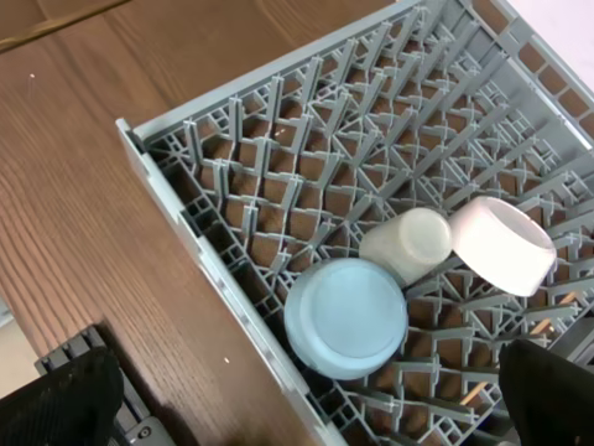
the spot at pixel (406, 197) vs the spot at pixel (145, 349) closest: The spot at pixel (145, 349)
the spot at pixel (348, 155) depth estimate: 50.0 cm
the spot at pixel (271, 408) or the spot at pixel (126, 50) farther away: The spot at pixel (126, 50)
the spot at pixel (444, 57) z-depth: 57.4 cm
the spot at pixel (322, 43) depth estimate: 52.8 cm
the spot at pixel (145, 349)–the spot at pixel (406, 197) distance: 34.4 cm
